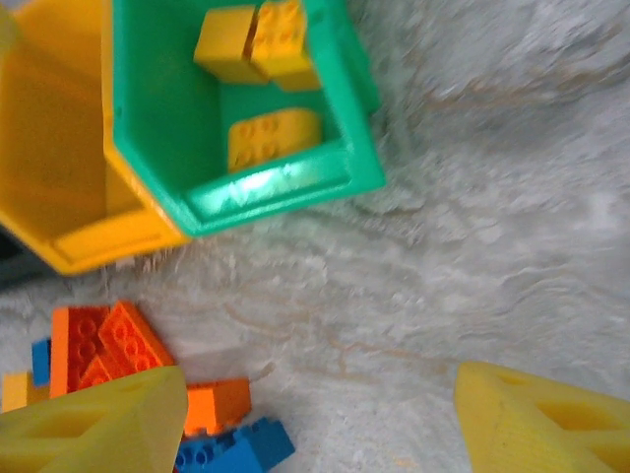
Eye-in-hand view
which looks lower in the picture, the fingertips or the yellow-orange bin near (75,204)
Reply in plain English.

In the picture, the fingertips appear lower than the yellow-orange bin near (75,204).

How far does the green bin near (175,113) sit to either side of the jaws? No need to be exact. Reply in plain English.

I need to move sideways to line up with the green bin near (175,113), and the move is 0.08 meters left.

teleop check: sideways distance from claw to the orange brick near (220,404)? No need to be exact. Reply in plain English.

The side offset from the fingertips to the orange brick near (220,404) works out to 0.05 meters left.

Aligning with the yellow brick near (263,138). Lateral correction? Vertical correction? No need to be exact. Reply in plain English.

Before approaching the yellow brick near (263,138), the arm must first move 0.03 meters left and 0.03 meters up.

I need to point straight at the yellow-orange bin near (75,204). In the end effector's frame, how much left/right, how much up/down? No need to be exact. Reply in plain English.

Aligning the claw with the yellow-orange bin near (75,204) in the gripper frame takes 0.18 meters left and 0.03 meters down.

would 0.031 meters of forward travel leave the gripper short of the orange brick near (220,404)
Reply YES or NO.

YES

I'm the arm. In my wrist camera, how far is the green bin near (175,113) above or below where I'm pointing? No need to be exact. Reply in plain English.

Viewed through the wrist-mounted camera, the green bin near (175,113) is displaced vertically from the gripper's boresight by 0.04 meters up.

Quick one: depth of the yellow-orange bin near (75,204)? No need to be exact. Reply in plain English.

The distance from the camera to the yellow-orange bin near (75,204) is 0.28 meters.

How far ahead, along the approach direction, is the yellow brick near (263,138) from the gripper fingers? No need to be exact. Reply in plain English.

Projected onto the approach axis, the distance from the fingertips to the yellow brick near (263,138) comes to 0.15 meters.

